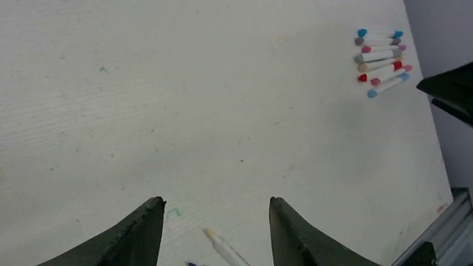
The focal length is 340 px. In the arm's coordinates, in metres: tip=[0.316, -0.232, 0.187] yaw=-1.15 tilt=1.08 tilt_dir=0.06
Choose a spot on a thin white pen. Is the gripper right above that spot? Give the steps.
Thin white pen: at (238, 262)
Spot straight below the gripper: (117, 194)
Error right in the image ≈ 0.130 m
Error up in the image ≈ -0.074 m
Image right, in the arm's axes = (cos(yaw), sin(yaw)) = (cos(-1.15), sin(-1.15)) = (0.408, -0.913)
Image up, in the arm's axes = (-sin(yaw), cos(yaw)) = (0.913, 0.408)
Move = error right × image right + error up × image up = 0.130 × (0.408, -0.913) + (-0.074) × (0.913, 0.408) = (-0.015, -0.149) m
Target = tip + move = (0.316, -0.232) + (-0.015, -0.149) = (0.301, -0.381) m
Length of the move = √((-0.015)² + (-0.149)²) = 0.150 m
Lined up (within 0.02 m)? 0.150 ≥ 0.02, so no
